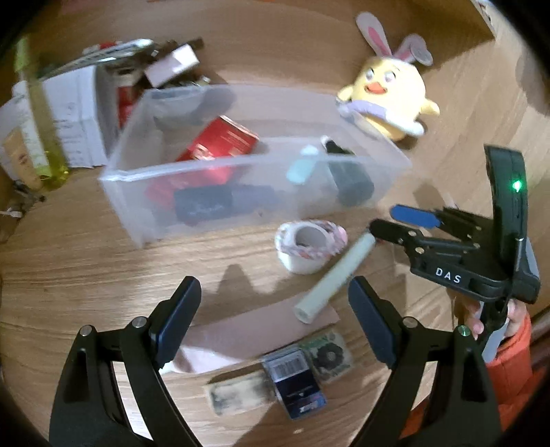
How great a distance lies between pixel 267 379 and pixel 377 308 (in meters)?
0.080

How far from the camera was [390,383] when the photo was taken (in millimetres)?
41

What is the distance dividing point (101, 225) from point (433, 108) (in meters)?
0.483

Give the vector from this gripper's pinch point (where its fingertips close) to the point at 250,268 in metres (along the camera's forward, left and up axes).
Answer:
(0.030, 0.019, -0.001)

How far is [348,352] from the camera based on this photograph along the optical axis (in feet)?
0.382

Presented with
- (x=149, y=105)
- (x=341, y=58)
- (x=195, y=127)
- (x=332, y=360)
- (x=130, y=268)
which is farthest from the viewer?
(x=341, y=58)

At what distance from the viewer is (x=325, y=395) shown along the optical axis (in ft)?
0.347

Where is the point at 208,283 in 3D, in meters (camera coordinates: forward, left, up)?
(0.146, 0.049, -0.045)

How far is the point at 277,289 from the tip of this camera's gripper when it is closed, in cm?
2.8

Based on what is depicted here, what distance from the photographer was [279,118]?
0.267 meters

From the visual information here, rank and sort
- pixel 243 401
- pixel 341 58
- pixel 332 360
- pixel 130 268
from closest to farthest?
pixel 243 401 < pixel 332 360 < pixel 130 268 < pixel 341 58

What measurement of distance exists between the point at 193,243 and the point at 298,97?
0.224 meters

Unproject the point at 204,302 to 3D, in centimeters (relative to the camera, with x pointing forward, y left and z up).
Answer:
(13.6, 5.0, -5.7)

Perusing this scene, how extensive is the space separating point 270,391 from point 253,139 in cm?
23.1

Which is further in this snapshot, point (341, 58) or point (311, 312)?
point (341, 58)

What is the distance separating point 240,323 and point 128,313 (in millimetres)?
85

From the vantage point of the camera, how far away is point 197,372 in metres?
0.101

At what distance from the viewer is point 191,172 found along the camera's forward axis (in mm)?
111

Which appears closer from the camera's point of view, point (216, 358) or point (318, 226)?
point (216, 358)

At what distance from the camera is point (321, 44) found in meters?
0.290

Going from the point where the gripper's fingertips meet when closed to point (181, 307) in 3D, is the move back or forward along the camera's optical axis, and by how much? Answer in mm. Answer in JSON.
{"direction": "back", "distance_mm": 48}

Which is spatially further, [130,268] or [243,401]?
[130,268]

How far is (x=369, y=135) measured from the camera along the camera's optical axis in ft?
0.722

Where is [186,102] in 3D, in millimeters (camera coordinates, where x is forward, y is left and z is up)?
(204, 104, 141)

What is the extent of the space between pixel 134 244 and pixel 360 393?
0.705 ft

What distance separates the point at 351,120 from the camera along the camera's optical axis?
0.795 feet

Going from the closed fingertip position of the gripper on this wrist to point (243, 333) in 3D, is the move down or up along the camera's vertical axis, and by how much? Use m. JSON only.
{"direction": "down", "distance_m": 0.036}
